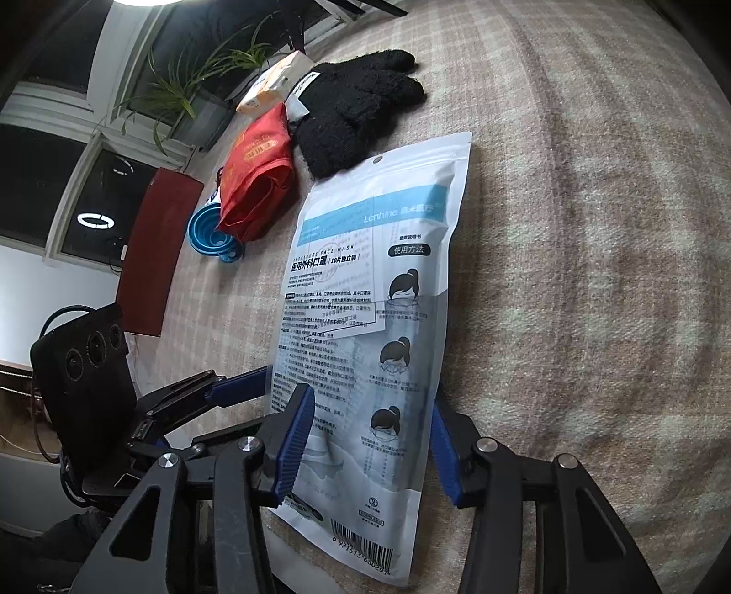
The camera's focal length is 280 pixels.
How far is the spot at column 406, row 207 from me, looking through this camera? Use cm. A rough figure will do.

About 12 centimetres

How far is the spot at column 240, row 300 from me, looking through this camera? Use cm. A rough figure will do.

About 24 centimetres

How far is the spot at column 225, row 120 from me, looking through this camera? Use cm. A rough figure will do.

About 46 centimetres

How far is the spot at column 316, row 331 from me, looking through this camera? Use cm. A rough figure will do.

About 14 centimetres

